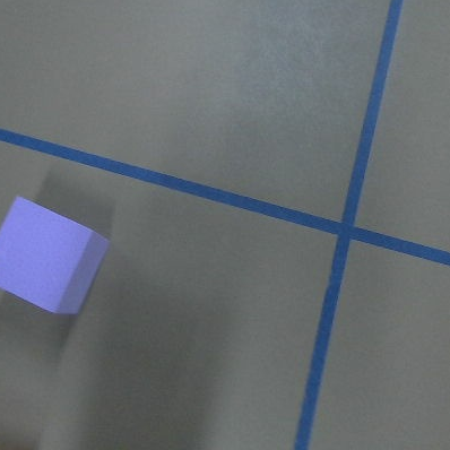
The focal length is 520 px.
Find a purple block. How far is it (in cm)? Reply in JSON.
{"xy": [44, 257], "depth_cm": 35.4}
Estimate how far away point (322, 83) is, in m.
0.440
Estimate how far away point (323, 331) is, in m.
0.392
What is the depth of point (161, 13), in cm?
46.2
